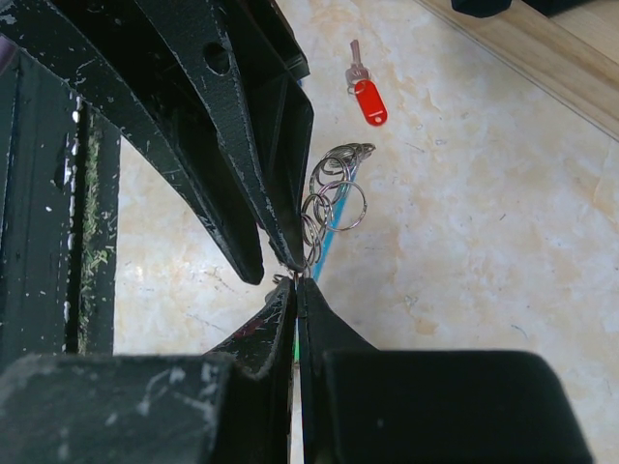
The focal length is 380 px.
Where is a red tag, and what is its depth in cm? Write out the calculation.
Location: (368, 97)
Opposite edges: (361, 80), (380, 124)
Size in pixels = √((380 - 361)² + (124 - 80)²) = 48 px
Actual size ≈ 4.9 cm
Distance from the camera = focal length · actual size / size in pixels = 380 · 4.9 / 48 = 38.8 cm
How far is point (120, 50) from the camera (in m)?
0.122
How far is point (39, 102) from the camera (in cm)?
37.0
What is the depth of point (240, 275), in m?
0.152
